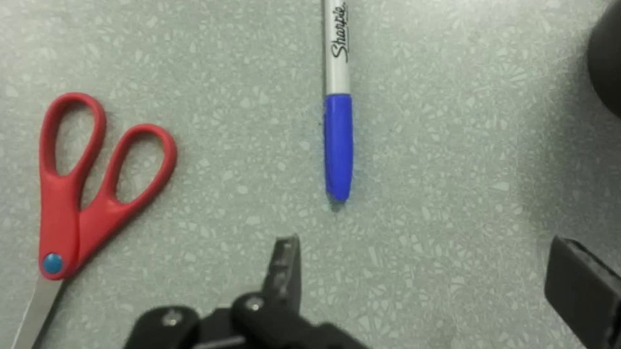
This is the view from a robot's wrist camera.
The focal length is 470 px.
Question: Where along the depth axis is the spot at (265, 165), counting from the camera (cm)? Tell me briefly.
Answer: Its depth is about 24.4 cm.

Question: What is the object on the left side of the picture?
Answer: A pair of red-handled scissors.

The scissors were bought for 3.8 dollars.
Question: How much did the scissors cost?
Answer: The scissors cost 3.8 dollars.

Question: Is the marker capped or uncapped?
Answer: The marker is capped.

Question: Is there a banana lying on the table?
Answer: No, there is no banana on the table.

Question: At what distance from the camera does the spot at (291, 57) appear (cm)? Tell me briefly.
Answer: 24.3 cm, roughly.

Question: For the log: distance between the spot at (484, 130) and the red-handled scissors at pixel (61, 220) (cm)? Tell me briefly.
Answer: Around 21.9 cm, point to point.

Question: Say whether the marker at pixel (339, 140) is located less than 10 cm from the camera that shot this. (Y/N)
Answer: N

